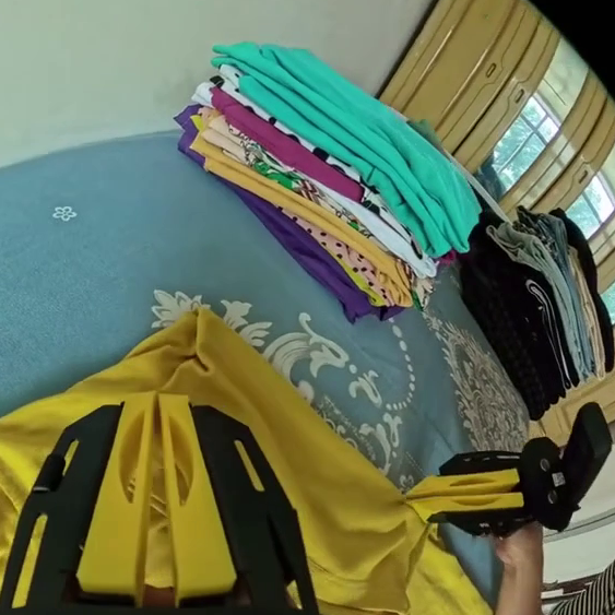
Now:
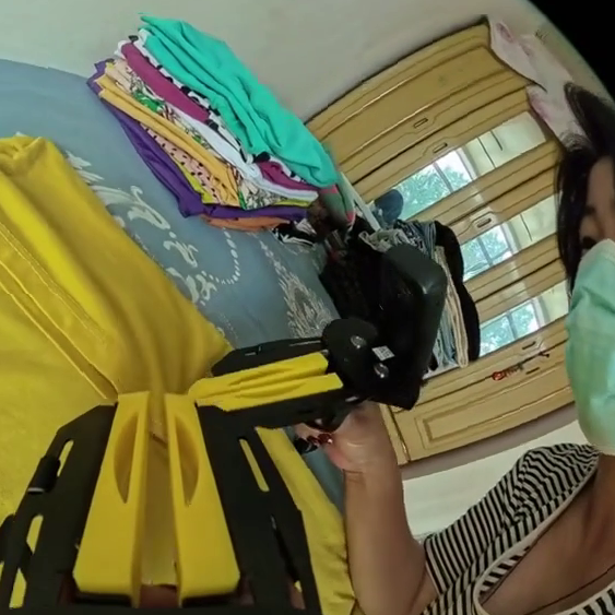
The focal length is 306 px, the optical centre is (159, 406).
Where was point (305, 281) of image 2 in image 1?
[456, 321]
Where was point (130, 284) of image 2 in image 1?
[344, 503]
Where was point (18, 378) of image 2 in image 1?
out of view
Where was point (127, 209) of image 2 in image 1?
[307, 361]
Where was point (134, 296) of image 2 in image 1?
[350, 517]
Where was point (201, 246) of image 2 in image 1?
[378, 363]
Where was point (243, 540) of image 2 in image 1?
on the gripper
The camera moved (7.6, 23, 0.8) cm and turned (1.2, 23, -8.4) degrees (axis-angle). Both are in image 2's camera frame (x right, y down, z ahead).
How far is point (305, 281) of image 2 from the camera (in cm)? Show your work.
In image 1: (456, 321)
Lens distortion: too large to triangulate
Estimated depth ~ 71.3 cm
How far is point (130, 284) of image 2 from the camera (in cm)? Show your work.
In image 1: (344, 503)
Lens distortion: too large to triangulate
Estimated depth ~ 28.1 cm
